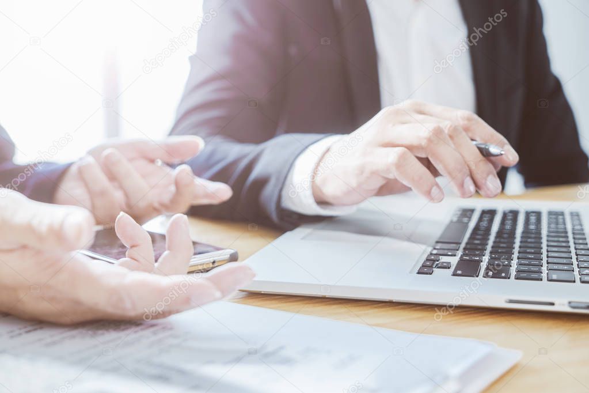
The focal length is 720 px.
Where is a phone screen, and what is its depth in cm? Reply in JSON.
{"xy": [120, 249], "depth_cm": 53.6}
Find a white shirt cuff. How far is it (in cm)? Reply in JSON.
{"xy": [304, 182], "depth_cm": 68.2}
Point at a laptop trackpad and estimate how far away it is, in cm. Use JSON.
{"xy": [376, 229], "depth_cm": 62.1}
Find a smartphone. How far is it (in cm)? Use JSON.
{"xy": [119, 250], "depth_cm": 53.0}
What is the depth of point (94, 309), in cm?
43.2
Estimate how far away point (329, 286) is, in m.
0.47
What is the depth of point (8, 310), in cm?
44.4
